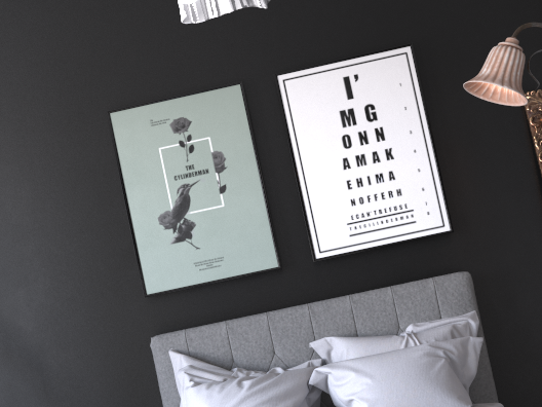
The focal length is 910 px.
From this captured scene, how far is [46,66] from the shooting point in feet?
17.3

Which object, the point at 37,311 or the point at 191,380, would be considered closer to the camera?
the point at 191,380

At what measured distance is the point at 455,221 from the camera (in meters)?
5.10

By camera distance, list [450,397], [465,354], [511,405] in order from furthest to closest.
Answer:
1. [511,405]
2. [465,354]
3. [450,397]

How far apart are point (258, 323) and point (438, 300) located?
98cm

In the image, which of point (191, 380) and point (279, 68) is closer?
point (191, 380)

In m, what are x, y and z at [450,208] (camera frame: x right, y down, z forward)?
(1.00, 0.03, 5.11)

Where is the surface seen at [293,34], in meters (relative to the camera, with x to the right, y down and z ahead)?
(0.12, -0.95, 5.24)

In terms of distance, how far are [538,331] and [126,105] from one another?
2.64m

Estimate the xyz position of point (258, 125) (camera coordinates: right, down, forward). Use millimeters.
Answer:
(-73, -436, 5200)

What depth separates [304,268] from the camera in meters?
5.11

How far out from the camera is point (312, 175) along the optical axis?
16.8 feet

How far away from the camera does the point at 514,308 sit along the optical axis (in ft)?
16.5

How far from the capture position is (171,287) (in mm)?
5081

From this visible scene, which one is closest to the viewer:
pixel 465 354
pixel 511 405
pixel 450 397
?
pixel 450 397

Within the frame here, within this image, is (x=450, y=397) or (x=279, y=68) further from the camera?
(x=279, y=68)

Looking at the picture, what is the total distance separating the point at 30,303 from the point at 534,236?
287 cm

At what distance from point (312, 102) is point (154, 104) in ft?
2.93

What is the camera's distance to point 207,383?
15.0 feet

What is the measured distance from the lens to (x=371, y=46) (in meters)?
5.21

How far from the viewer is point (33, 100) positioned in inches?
207

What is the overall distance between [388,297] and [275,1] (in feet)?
5.88

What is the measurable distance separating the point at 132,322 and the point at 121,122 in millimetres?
1130
